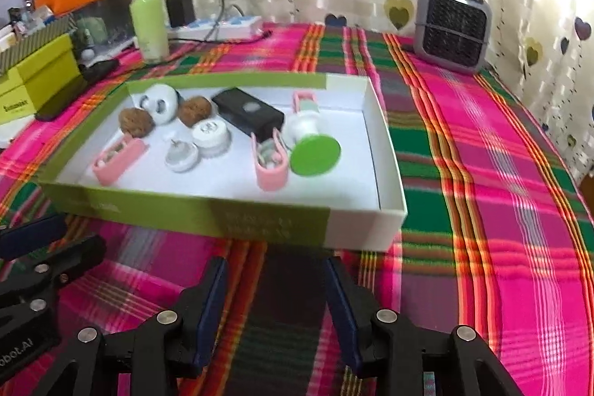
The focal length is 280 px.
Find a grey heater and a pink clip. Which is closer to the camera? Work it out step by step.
Grey heater: at (453, 24), depth ≈ 27.2 cm
Pink clip: at (269, 152), depth ≈ 18.1 cm
Comparison: 18.1 < 27.2
Closer: pink clip
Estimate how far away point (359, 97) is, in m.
0.23
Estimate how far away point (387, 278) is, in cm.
13.3
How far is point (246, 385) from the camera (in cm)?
10.2
